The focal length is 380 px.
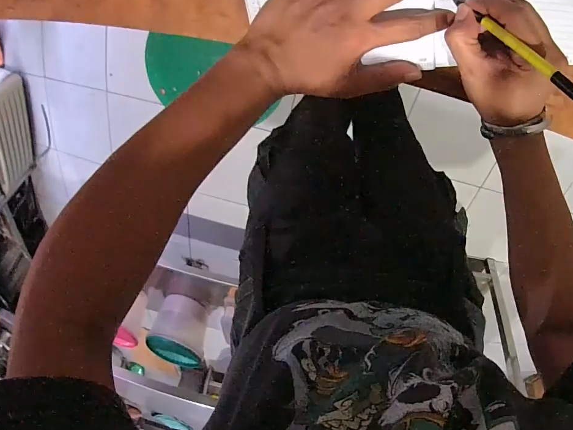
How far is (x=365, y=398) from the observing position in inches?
9.28

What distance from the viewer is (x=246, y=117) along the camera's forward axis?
0.289 meters

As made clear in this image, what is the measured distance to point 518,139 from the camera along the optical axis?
0.924 feet

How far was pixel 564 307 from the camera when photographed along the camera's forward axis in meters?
0.300

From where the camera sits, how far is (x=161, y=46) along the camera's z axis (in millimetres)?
745

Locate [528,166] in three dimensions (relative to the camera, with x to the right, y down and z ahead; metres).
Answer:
(0.216, -0.043, 0.287)

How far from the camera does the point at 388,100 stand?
0.783 meters

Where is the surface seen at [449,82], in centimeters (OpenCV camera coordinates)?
(14.1, -11.9, 29.7)

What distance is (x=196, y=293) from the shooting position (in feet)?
5.025

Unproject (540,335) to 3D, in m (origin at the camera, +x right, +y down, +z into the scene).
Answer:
(0.263, 0.140, 0.325)

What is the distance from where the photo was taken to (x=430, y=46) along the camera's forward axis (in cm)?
28.5

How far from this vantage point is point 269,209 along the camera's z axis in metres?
0.583
